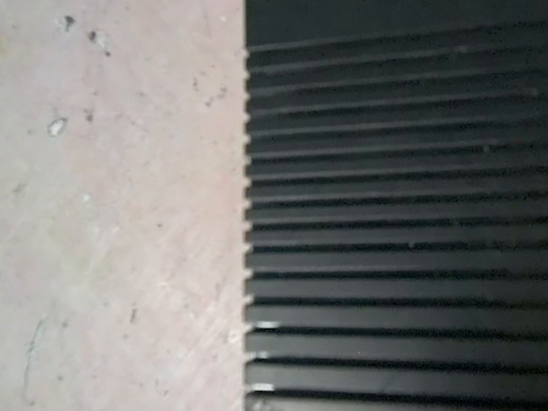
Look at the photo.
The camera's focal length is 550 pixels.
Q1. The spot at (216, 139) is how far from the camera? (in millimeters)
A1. The depth of the spot at (216, 139) is 121 millimetres.

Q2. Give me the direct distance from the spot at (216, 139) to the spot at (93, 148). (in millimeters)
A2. The spot at (93, 148) lies at a distance from the spot at (216, 139) of about 30 millimetres.

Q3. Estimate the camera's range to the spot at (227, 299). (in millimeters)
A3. The distance between the lens and the spot at (227, 299) is 119 millimetres.

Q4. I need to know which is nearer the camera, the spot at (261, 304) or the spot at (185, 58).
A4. Between the spot at (261, 304) and the spot at (185, 58), the one more in the foreground is the spot at (261, 304).

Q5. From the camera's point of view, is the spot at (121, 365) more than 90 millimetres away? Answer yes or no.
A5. yes

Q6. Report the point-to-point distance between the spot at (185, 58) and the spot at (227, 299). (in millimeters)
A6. The distance of the spot at (185, 58) from the spot at (227, 299) is about 48 millimetres.

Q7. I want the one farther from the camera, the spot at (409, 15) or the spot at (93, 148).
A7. Between the spot at (409, 15) and the spot at (93, 148), the greater distance from the camera belongs to the spot at (93, 148).

